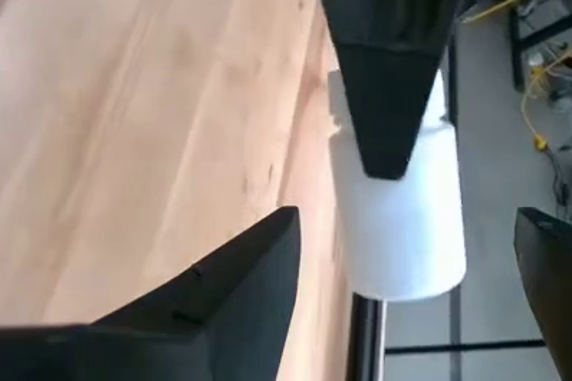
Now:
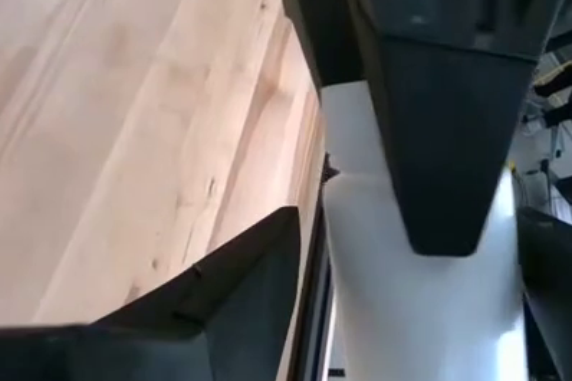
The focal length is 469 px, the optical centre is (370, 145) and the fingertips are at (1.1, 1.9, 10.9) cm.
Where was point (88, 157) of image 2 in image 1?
[168, 148]
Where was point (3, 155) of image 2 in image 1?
[103, 150]
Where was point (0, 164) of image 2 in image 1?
[102, 157]
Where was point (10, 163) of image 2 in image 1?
[109, 156]
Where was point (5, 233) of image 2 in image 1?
[112, 216]
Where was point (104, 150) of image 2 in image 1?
[180, 142]
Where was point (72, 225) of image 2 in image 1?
[162, 208]
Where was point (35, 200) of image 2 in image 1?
[131, 188]
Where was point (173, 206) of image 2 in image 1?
[241, 190]
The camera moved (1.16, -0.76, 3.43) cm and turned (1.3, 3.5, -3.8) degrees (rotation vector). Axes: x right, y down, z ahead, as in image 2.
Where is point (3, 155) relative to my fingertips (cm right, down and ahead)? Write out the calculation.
In image 1: (103, 150)
Lens distortion: small
Corrected for the turn = (103, 150) rotated by (-1.3, -3.5, 3.8) degrees = (64, 142)
Parallax in x = 64 - 3 = 61 px
Pixels from centre = 64 - 370 = -306 px
Depth = (focal length * move right - pixels from centre * move ahead) / parallax = (469 * 1.16 - (-306) * 3.43) / 61 = (544.04 - (-1049.58)) / 61 = 1593.62 / 61 = 26.1 cm
Right of the camera: about -20.7 cm
Down from the camera: about 0.6 cm
Offset = (right, down, depth) - fingertips = (-20.7, 0.6, 26.1) - (1.1, 1.9, 10.9) = (-21.8, -1.3, 15.2) cm
Is that point where the fingertips would close? no
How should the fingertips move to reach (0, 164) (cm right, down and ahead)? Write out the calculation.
In image 1: (102, 157)
Lens distortion: small
Corrected for the turn = (102, 157) rotated by (-1.3, -3.5, 3.8) degrees = (62, 149)
Parallax in x = 62 - 0 = 62 px
Pixels from centre = 62 - 370 = -308 px
Depth = (focal length * move right - pixels from centre * move ahead) / parallax = (469 * 1.16 - (-308) * 3.43) / 62 = (544.04 - (-1056.44)) / 62 = 1600.48 / 62 = 25.8 cm
Right of the camera: about -20.7 cm
Down from the camera: about 1.0 cm
Offset = (right, down, depth) - fingertips = (-20.7, 1.0, 25.8) - (1.1, 1.9, 10.9) = (-21.8, -0.9, 14.9) cm
Is that point where the fingertips would close? no
